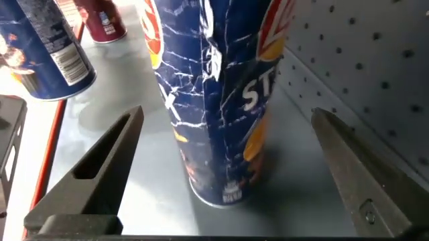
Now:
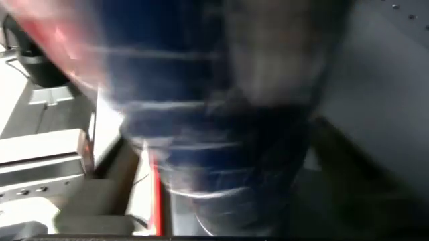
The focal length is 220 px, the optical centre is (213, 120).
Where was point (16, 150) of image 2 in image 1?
out of view
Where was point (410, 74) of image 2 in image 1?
[273, 108]
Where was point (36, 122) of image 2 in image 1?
out of view
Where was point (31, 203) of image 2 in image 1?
out of view
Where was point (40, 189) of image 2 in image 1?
out of view
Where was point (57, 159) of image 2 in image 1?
out of view
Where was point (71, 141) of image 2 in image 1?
out of view
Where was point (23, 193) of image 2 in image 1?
out of view
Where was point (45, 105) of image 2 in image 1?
out of view
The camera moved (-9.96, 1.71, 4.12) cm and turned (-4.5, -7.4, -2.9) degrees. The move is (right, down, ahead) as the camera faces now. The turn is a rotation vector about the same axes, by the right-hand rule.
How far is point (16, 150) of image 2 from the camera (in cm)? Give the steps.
Same point in image 1: out of view, so can't triangulate
Depth by eye ≈ 34.9 cm
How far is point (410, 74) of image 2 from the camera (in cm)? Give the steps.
Same point in image 1: (273, 108)
Lens distortion: small
Without the rotation = (273, 108) rotated by (4.5, 7.4, 2.9) degrees = (306, 94)
Shift in x = 306 - 410 = -104 px
Pixels from centre = 306 - 213 = 93 px
Depth = (focal length × move right - pixels from centre × move ahead) / shift = (220 × (-9.96) - 93 × 4.12) / (-104) = (-2191.2 - 383.16) / (-104) = -2574.36 / (-104) = 24.8 cm
